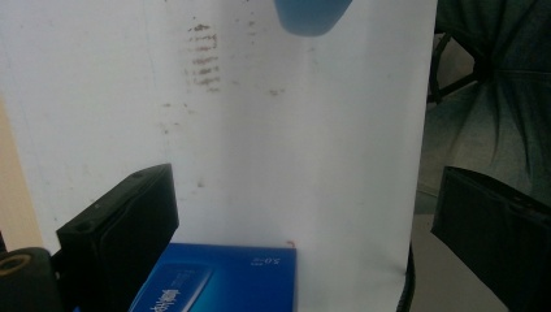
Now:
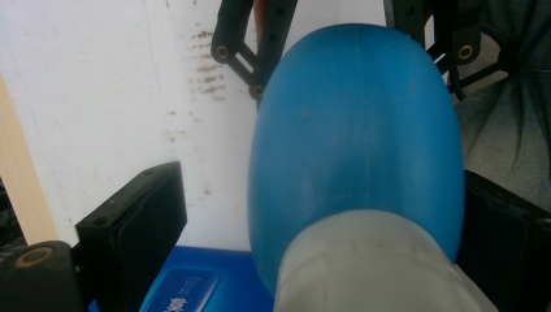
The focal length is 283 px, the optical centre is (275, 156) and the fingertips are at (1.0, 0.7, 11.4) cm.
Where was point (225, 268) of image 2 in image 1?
[219, 262]
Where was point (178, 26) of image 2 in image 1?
[175, 20]
